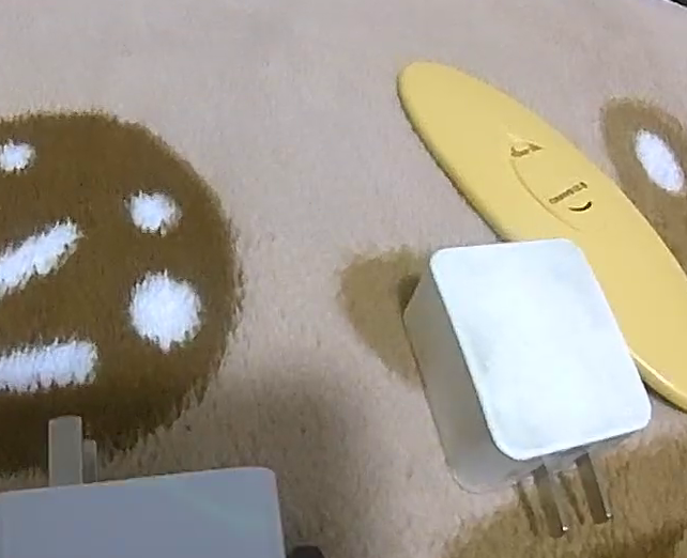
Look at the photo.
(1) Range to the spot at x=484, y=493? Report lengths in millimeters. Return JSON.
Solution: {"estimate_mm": 136}
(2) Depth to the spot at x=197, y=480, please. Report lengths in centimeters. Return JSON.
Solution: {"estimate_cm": 9.6}
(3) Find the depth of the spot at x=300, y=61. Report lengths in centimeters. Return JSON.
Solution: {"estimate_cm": 21.6}
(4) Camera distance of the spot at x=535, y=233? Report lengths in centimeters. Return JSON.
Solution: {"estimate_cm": 17.7}
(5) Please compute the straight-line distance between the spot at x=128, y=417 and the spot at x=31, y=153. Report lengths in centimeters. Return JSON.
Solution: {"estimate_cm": 8.8}
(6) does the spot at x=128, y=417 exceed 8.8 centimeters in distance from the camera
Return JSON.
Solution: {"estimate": true}
